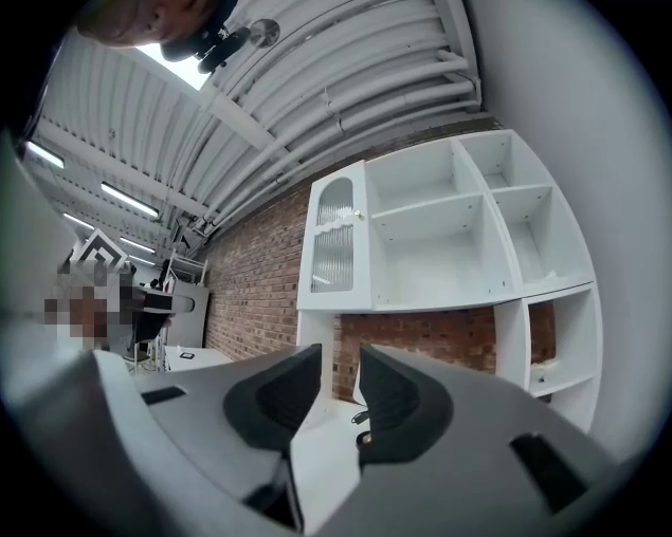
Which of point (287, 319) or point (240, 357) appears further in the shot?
point (240, 357)

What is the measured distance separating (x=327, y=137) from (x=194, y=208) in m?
2.810

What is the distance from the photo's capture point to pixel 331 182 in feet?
2.377

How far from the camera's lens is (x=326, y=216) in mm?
675

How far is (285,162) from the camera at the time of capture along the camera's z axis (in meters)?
1.279

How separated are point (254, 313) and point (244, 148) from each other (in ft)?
6.040

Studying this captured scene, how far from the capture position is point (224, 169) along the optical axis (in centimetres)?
170.8

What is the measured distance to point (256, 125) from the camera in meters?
1.188

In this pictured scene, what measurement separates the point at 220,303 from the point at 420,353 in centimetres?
219.9

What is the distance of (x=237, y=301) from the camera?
1543 millimetres

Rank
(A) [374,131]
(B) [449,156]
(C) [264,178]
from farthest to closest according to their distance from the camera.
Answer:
(C) [264,178], (A) [374,131], (B) [449,156]

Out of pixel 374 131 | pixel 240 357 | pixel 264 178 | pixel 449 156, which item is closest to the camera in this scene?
pixel 449 156

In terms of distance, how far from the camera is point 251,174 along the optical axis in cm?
153.9

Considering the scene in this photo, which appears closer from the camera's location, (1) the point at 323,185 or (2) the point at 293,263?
(1) the point at 323,185

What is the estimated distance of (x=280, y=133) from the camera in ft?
4.485

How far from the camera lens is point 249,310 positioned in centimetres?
137.6

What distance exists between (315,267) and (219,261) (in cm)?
239.0

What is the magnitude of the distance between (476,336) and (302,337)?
2.332 ft

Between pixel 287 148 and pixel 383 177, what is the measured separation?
1.340m

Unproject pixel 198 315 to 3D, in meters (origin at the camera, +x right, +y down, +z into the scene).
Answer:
(-1.945, 0.681, 1.828)

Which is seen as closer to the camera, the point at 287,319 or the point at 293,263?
the point at 287,319

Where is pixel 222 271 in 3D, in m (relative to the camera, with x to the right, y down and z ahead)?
(-1.621, 0.047, 2.027)

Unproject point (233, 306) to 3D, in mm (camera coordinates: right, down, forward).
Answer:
(-1128, 419, 1576)
